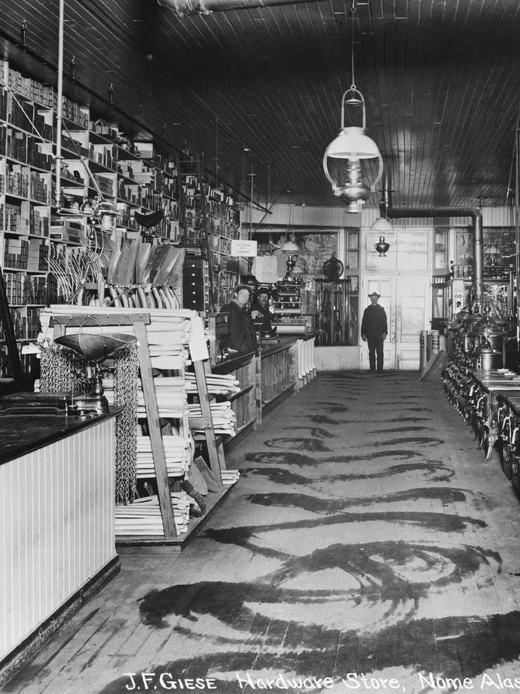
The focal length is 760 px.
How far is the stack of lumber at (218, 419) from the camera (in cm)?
545.3
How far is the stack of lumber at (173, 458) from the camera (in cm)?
441.0
